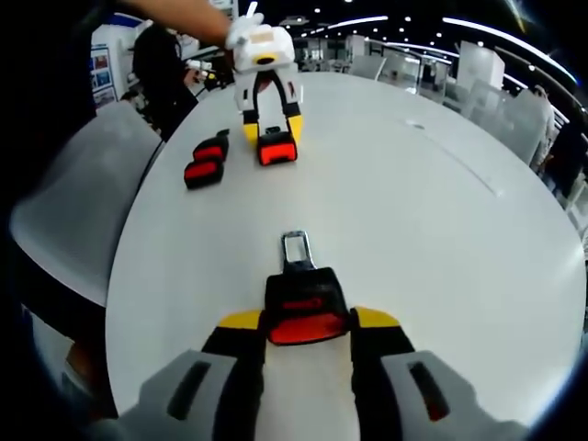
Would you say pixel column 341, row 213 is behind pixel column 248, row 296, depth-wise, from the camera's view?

yes

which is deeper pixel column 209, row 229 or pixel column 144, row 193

Pixel column 144, row 193, I'd say.

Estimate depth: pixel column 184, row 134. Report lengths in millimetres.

The camera is 404 millimeters from pixel column 184, row 134.

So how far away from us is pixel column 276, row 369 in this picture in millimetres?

Depth: 100 millimeters.

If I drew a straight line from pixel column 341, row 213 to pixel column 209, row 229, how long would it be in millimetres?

About 133 millimeters.

